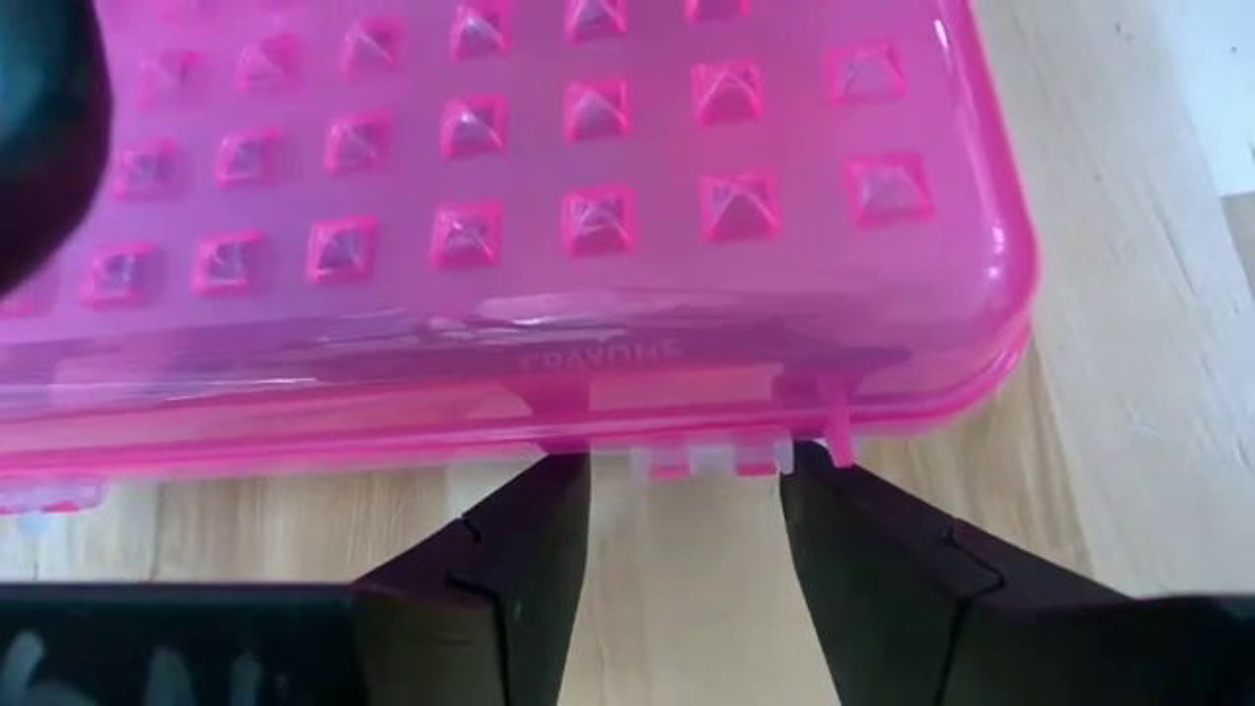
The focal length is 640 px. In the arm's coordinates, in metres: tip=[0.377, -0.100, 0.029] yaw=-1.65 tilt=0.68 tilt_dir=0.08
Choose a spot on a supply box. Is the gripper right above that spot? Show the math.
Supply box: pixel (530, 216)
Where the gripper would land: (696, 491)
Offset right in the image ≈ -0.019 m
Offset up in the image ≈ 0.029 m
Image right, in the arm's axes = (cos(yaw), sin(yaw)) = (cos(-1.65), sin(-1.65)) = (-0.079, -0.997)
Image up, in the arm's axes = (-sin(yaw), cos(yaw)) = (0.997, -0.079)
Move = offset right × image right + offset up × image up = -0.019 × (-0.079, -0.997) + 0.029 × (0.997, -0.079) = (0.030, 0.017) m
Goal = tip + move = (0.377, -0.100) + (0.030, 0.017) = (0.407, -0.083) m
Length of the move = √(0.030² + 0.017²) = 0.034 m
Lined up (within 0.02 m)? 0.034 ≥ 0.02, so no
